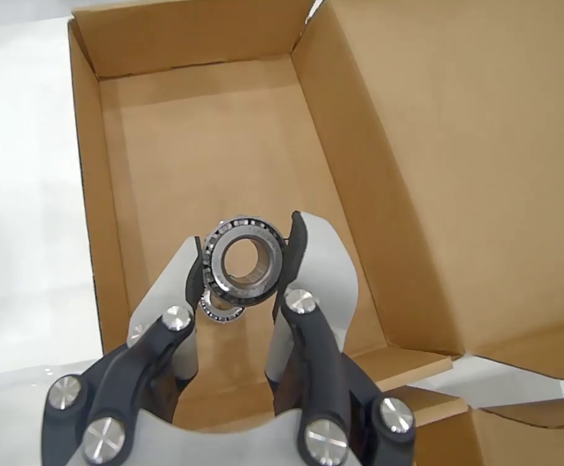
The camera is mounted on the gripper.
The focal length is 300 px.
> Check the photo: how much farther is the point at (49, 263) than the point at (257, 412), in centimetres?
~4.2 centimetres
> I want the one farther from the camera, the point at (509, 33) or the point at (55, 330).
the point at (509, 33)
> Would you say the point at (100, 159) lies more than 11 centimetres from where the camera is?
yes
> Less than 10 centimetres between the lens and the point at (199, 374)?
no
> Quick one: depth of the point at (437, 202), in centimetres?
~21.9 centimetres
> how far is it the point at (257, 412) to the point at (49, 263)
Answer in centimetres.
~19.6 centimetres
